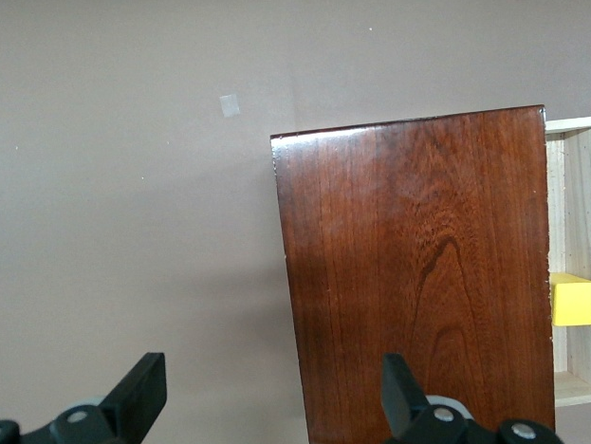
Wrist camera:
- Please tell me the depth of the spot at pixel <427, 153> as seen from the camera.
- 13.3 in
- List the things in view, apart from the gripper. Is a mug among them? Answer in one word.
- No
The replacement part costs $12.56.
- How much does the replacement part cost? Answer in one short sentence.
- The replacement part costs $12.56.
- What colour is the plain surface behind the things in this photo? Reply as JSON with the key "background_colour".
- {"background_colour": "grey"}
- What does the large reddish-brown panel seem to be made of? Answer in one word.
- Wood
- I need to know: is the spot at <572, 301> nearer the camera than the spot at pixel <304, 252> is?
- No
